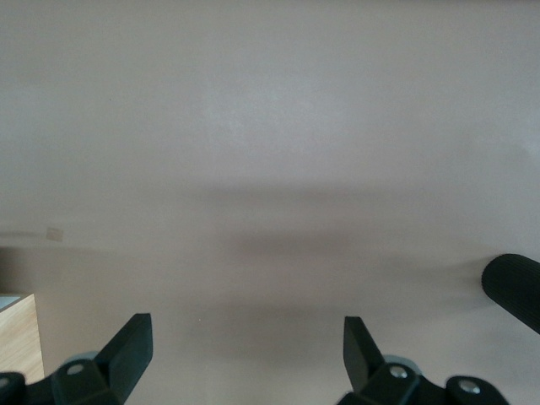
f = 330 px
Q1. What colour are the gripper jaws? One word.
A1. Black

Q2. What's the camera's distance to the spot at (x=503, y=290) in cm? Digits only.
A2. 53.4

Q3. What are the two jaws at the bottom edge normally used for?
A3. Gripping and holding objects

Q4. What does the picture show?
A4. A robot gripper's two dark jaws are seen over a plain, pale, slightly shiny surface, with a pale wooden piece at the left edge and a dark rounded object at the right.

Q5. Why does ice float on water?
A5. Ice floats because it is less dense than liquid water.

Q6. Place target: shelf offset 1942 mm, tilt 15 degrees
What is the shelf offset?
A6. The shelf offset is 1942 mm.

